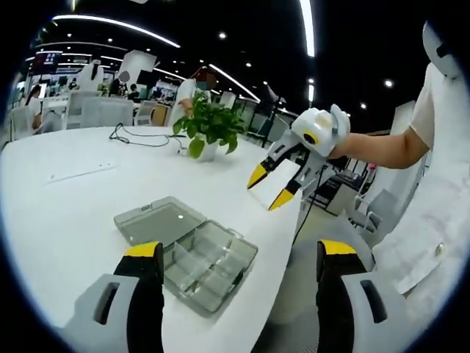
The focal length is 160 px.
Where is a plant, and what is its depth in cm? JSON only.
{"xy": [216, 121], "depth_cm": 62.5}
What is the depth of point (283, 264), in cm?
29.9
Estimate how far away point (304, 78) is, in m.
3.258
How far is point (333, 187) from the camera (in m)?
2.459
